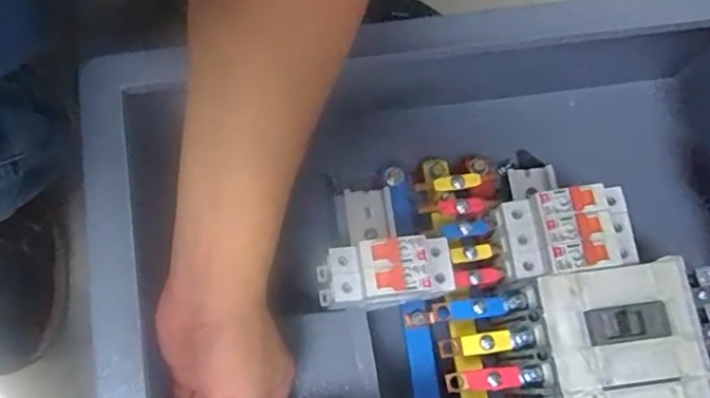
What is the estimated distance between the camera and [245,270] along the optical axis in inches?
12.79

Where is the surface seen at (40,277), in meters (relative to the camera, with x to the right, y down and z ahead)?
(-0.252, 0.062, 0.455)

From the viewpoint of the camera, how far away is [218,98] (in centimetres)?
30.2

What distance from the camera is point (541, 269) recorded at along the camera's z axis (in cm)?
41.6

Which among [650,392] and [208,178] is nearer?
[208,178]

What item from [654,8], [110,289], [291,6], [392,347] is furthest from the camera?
[392,347]

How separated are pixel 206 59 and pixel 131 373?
187 millimetres

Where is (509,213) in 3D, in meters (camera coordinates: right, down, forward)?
(0.103, 0.011, 0.425)

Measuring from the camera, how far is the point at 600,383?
1.281 ft

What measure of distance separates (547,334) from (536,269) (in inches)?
1.70

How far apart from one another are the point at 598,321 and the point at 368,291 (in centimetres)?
14.5

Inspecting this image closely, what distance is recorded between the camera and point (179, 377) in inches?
14.49

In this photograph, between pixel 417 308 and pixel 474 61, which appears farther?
pixel 474 61

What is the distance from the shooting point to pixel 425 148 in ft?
1.853

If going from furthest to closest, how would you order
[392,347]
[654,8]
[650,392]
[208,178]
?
[392,347], [654,8], [650,392], [208,178]

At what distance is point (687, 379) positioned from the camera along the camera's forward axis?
39.8cm

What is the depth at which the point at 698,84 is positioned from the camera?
54.8 cm

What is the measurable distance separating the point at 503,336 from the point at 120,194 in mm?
272

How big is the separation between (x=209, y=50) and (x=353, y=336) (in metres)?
0.240

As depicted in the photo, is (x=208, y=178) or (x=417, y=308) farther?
(x=417, y=308)

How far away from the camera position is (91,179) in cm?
37.0

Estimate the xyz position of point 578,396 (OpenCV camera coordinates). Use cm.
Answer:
(13.8, 12.4, 38.8)

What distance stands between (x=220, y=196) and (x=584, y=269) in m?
0.240
